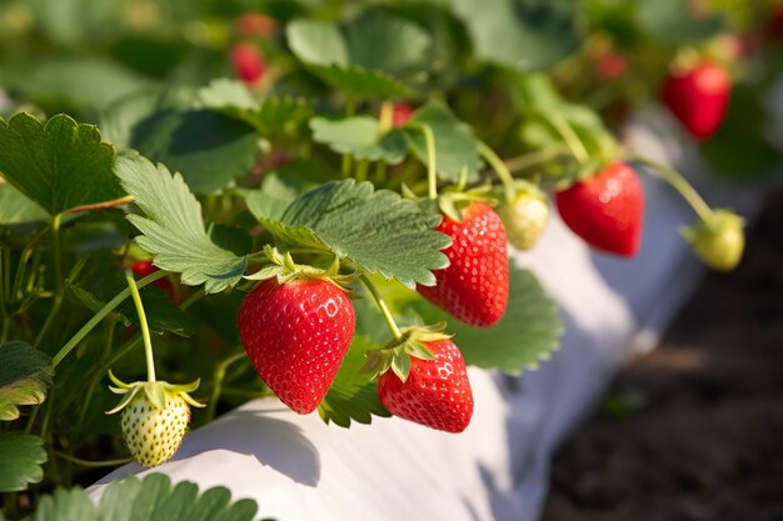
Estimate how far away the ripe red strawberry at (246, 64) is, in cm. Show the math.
Endpoints: (238, 43), (258, 82)
Real size ≈ 2.3 cm
Apparent size = sqrt((258 - 238)^2 + (82 - 43)^2) = 44 px
Focal length ≈ 1950 px
Depth = focal length * real size / apparent size = 1950 * 2.3 / 44 = 101.9 cm
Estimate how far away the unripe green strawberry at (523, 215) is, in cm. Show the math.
Endpoints: (523, 180), (523, 251)
Real size ≈ 2.4 cm
Apparent size = 251 - 180 = 71 px
Depth = focal length * real size / apparent size = 1950 * 2.4 / 71 = 65.9 cm
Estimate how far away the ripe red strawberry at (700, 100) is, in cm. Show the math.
Endpoints: (703, 61), (703, 140)
Real size ≈ 4.1 cm
Apparent size = 140 - 61 = 79 px
Depth = focal length * real size / apparent size = 1950 * 4.1 / 79 = 101.2 cm
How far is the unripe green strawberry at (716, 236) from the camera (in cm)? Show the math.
Endpoints: (680, 234), (745, 234)
Real size ≈ 2.5 cm
Apparent size = 745 - 680 = 65 px
Depth = focal length * real size / apparent size = 1950 * 2.5 / 65 = 75.0 cm
